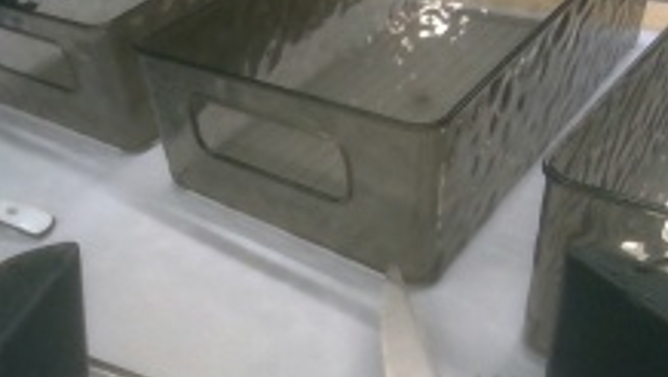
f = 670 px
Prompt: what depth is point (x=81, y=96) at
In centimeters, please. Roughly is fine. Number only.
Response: 36

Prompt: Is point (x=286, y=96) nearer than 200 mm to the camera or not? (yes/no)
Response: no

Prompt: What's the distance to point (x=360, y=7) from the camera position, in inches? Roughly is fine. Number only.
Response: 17

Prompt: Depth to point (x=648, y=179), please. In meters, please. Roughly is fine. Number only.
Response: 0.31

